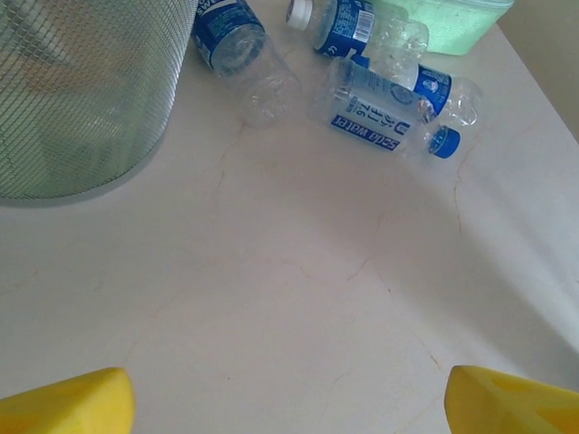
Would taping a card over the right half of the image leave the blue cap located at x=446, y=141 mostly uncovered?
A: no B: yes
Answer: A
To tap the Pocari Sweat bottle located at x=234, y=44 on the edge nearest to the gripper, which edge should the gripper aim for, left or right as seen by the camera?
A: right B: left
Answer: A
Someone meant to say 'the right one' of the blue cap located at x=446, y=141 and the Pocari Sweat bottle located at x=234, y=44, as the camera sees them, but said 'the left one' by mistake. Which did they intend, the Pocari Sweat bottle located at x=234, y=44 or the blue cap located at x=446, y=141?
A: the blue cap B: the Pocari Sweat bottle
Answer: A
